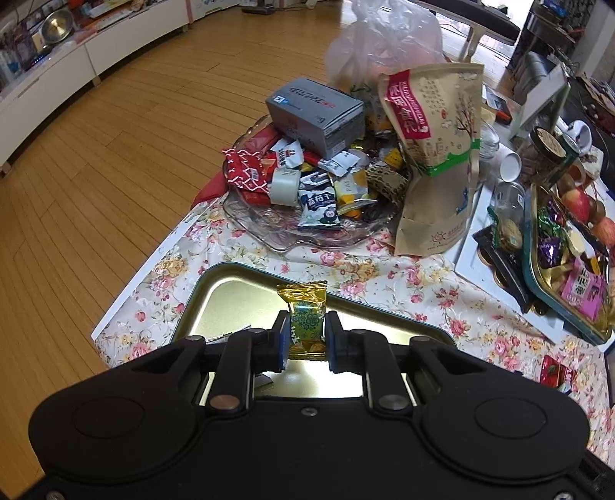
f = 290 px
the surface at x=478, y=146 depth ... 335 millimetres
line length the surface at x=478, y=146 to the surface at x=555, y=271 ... 218 millimetres
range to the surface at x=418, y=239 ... 349 millimetres
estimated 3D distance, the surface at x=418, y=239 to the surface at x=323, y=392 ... 219 millimetres
